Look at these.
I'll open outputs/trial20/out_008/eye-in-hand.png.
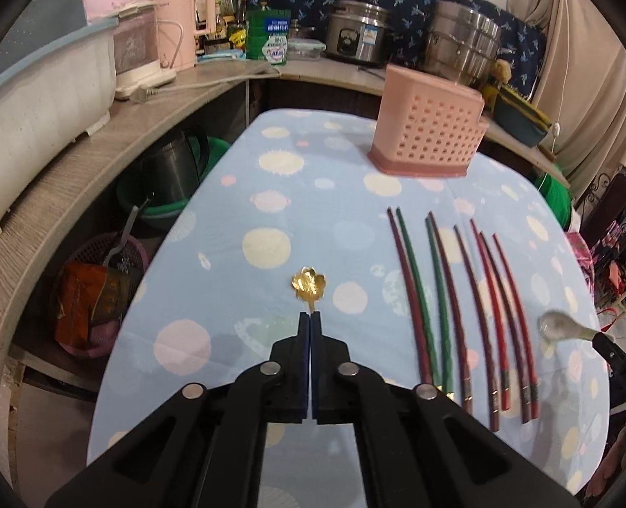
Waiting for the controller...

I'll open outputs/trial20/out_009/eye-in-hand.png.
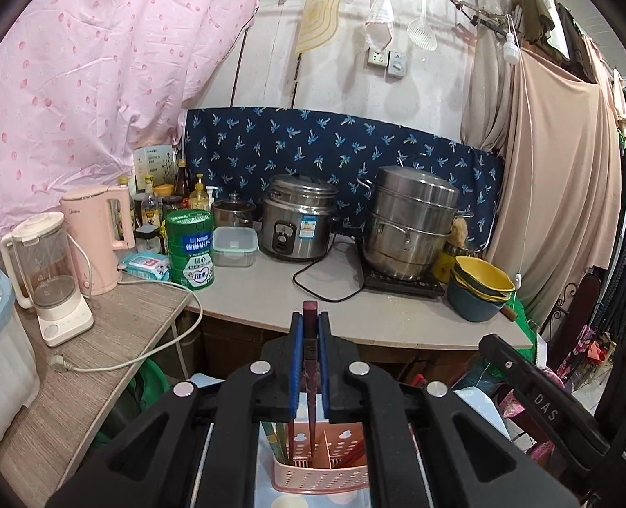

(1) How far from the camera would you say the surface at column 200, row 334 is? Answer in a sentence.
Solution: It's about 30 in away.
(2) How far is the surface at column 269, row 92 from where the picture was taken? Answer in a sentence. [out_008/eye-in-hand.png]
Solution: Its depth is about 27 in.
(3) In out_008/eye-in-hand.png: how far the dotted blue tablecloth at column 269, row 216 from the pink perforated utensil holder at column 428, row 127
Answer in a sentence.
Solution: It comes to 9 in.
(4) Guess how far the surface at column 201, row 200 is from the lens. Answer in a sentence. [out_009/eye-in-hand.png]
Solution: I'd estimate 34 in.
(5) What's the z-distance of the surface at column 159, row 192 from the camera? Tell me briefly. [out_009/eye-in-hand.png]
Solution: Roughly 32 in.
